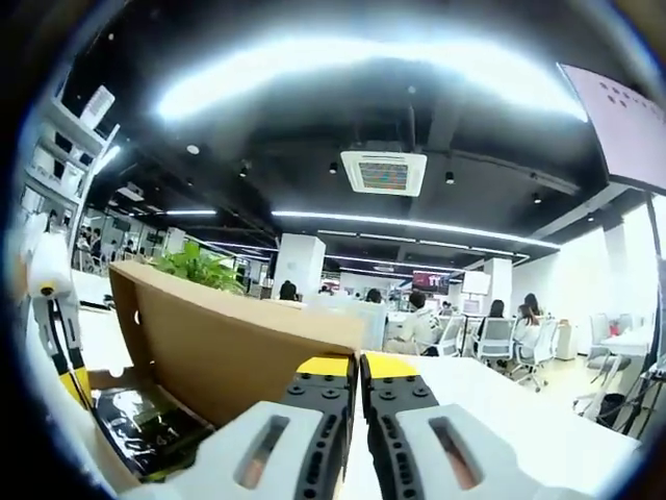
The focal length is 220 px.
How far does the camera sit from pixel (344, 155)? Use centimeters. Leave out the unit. 225.7
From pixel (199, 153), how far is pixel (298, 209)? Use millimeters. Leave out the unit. 2227
